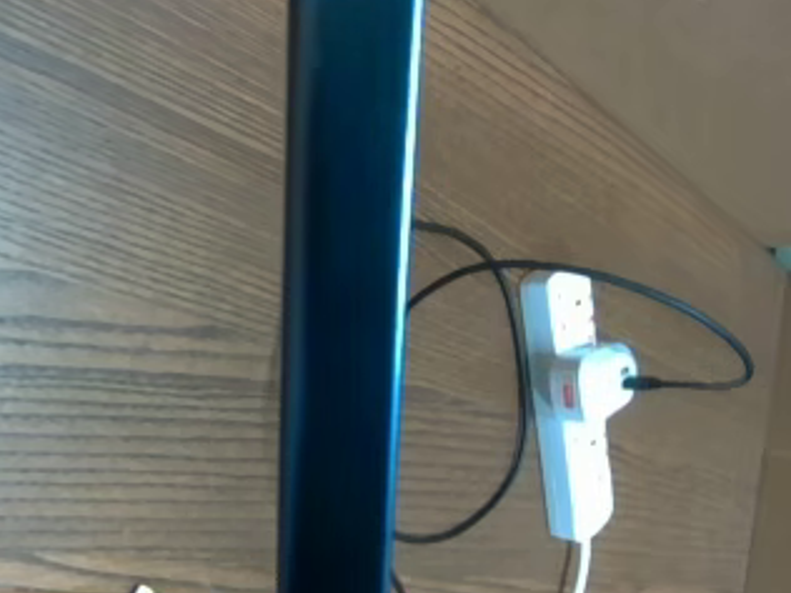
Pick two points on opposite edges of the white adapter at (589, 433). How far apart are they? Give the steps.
Physical span: about 19.8 cm
Endpoints: (570, 272), (600, 526)
Span in the image = sqrt((600 - 570)^2 + (526 - 272)^2) = 256 px
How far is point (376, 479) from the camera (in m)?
0.068
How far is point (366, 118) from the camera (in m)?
0.061
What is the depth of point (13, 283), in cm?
34.3
